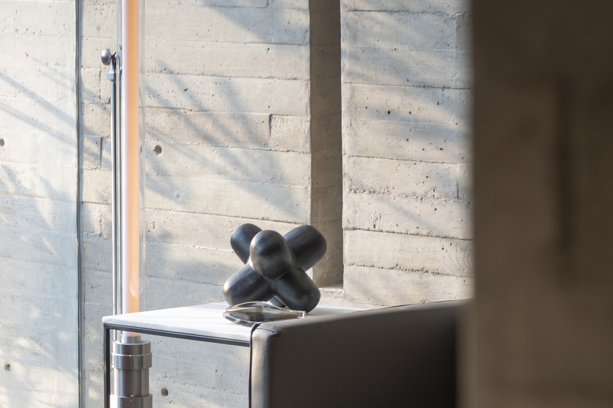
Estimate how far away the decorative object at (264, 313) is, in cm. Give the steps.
Opposite edges: (229, 319), (302, 310)
True size ≈ 17.2 cm
Apparent size = √((302 - 229)² + (319 - 310)²) = 74 px
Focal length ≈ 3410 px
Depth = focal length · true size / apparent size = 3410 · 17.2 / 74 = 792.6 cm
